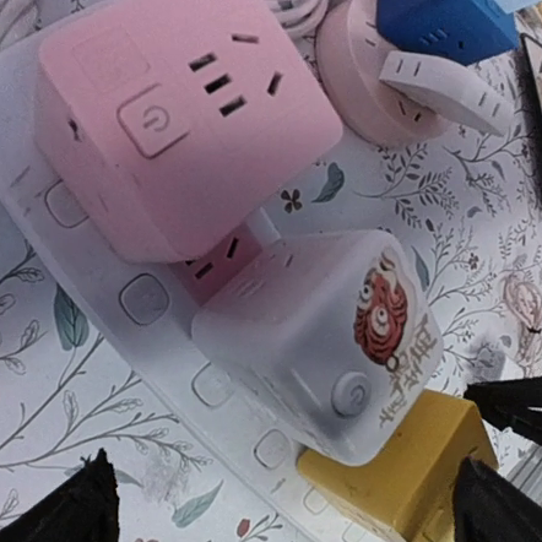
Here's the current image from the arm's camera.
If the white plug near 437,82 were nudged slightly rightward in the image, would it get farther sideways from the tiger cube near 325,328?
yes
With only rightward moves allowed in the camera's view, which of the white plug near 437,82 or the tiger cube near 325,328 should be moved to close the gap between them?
the tiger cube
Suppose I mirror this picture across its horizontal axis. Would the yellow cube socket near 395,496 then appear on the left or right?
right
